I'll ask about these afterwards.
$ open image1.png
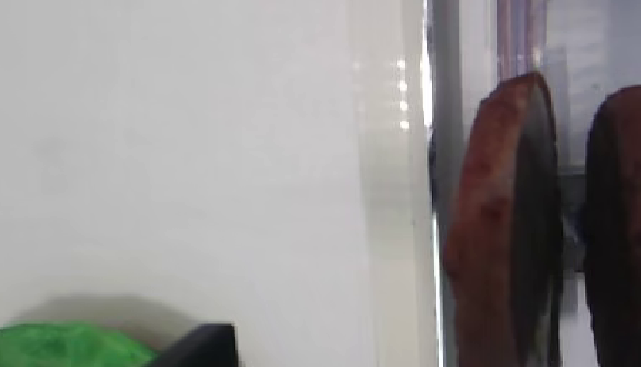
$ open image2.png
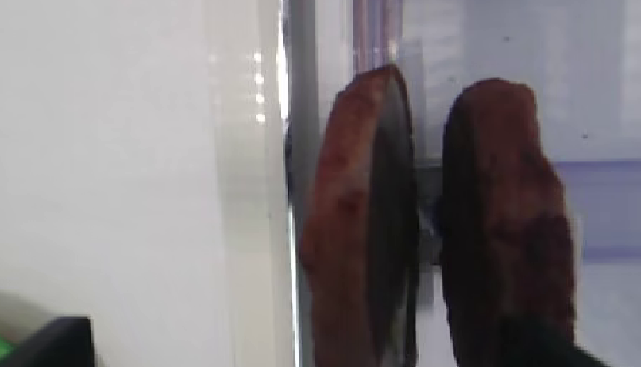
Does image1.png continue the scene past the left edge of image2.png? yes
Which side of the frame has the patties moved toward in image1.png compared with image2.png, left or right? right
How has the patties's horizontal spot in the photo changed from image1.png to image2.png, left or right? left
